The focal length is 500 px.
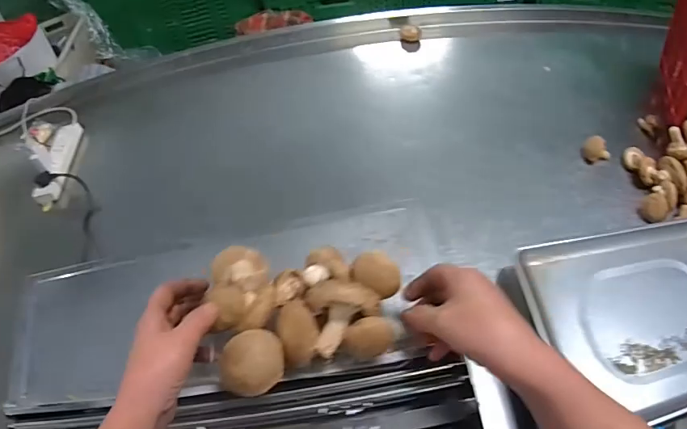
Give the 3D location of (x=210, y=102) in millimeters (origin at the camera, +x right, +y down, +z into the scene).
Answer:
(-264, -235, 974)

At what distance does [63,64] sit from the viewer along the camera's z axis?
162.1 centimetres

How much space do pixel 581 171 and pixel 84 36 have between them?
190.0 centimetres

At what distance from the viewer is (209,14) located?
6.739 feet

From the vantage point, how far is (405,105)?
949 mm

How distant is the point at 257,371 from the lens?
374 mm

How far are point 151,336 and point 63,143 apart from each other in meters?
0.731

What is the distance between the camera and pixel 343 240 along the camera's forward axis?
524 mm

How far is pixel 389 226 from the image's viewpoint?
53.0 centimetres

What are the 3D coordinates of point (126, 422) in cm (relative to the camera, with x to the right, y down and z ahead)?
(-15.2, 14.3, 30.1)

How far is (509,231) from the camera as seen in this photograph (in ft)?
2.361

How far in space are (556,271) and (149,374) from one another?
44.7 cm

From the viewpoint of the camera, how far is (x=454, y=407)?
40.5cm

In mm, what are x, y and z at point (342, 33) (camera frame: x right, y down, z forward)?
(5, -408, 1064)

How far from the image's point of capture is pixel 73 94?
1.009m
